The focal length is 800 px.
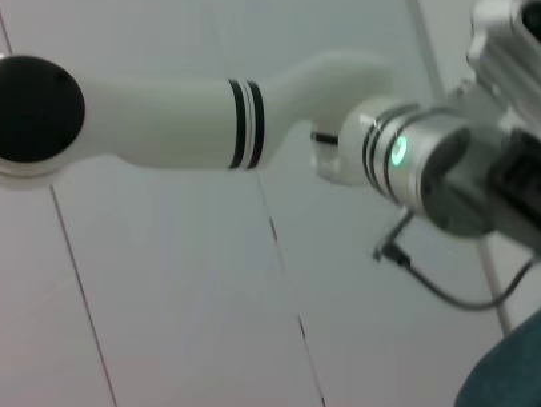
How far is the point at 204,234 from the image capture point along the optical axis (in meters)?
1.458

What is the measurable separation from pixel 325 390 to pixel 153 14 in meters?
0.743

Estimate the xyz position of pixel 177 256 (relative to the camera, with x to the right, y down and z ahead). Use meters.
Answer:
(-0.163, 0.094, 1.460)

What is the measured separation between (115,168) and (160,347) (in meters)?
0.327

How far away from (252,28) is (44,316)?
2.047ft

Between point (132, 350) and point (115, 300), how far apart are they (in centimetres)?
9.3

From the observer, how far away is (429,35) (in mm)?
1416

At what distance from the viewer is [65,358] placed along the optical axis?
1472 millimetres

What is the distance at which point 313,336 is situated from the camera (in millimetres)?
1473

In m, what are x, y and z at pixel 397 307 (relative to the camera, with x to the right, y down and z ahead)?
(0.231, 0.189, 1.463)

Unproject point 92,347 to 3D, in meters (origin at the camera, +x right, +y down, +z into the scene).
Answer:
(-0.309, 0.251, 1.469)

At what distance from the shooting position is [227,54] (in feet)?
4.764

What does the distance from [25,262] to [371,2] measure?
2.505ft

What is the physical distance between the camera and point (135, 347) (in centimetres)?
147.2

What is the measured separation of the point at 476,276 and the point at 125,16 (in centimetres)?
78.1

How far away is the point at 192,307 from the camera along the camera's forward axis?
1.467 m

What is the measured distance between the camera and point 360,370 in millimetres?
1479

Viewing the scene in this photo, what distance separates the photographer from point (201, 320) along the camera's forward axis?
4.823 feet
